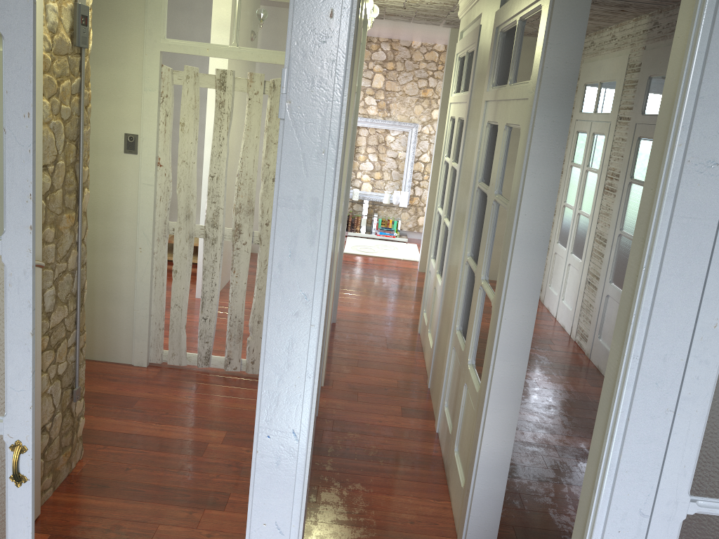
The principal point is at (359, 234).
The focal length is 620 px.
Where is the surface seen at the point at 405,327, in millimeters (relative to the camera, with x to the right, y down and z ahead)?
(431, 869, 5830)

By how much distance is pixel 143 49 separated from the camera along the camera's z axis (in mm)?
3999

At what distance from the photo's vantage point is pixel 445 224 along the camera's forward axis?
488 centimetres

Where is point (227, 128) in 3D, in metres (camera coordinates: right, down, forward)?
(-0.88, -0.71, 4.12)

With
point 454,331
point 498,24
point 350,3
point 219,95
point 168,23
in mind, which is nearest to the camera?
point 350,3

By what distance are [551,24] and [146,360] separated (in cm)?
349

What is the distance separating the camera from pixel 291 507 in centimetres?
144

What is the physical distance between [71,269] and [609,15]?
4.79 metres

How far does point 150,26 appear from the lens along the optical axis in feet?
13.0

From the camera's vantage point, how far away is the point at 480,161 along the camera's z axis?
139 inches

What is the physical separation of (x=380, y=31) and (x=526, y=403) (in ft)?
18.9

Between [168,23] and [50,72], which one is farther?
[168,23]

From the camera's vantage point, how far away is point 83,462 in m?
3.26

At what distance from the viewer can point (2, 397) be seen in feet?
4.71

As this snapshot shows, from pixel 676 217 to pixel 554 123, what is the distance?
1.21m

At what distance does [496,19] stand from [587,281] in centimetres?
318

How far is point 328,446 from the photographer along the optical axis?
3669mm

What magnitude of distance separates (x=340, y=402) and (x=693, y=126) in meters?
3.37

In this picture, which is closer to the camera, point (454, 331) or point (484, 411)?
point (484, 411)

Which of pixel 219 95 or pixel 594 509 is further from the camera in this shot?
pixel 219 95

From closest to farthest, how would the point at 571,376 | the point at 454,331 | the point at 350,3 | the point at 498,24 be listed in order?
the point at 350,3
the point at 498,24
the point at 454,331
the point at 571,376

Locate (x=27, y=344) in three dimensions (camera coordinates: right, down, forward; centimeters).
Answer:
(-74, 25, 139)

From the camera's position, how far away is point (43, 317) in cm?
271
